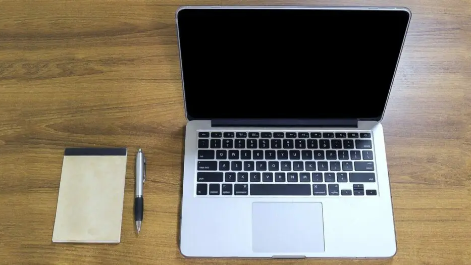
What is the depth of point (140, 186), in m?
0.640
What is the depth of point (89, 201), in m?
0.638
